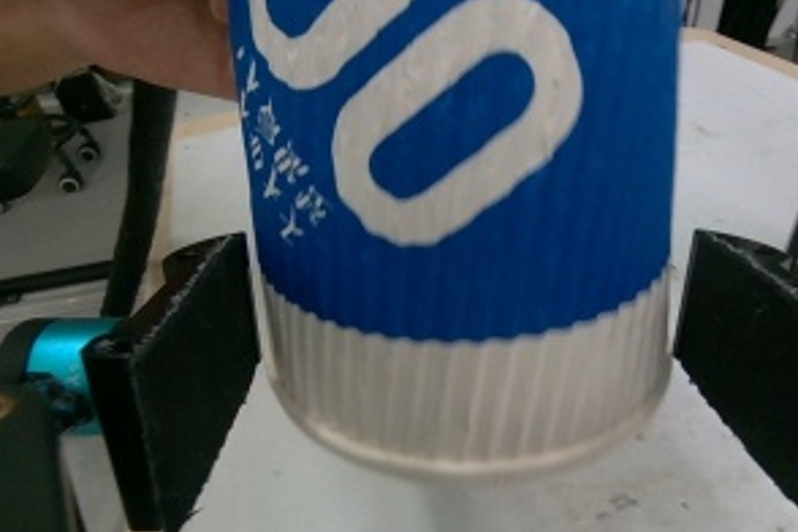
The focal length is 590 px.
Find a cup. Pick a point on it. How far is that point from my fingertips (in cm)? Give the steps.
Where the fingertips would meet: pixel (466, 334), depth ≈ 11.2 cm
Cup: pixel (457, 101), depth ≈ 8.0 cm
Ahead = object depth − fingertip depth = 8.0 − 11.2 = -3.2 cm
Right of the fingertips ≈ -0.4 cm
Down from the fingertips ≈ -3.3 cm
Distance = √(ahead² + right² + down²) = √((-3.2)² + (-0.4)² + (-3.3)²) = 4.6 cm
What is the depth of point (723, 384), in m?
0.098
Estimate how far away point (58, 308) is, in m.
1.357
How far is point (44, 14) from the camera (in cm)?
20.4
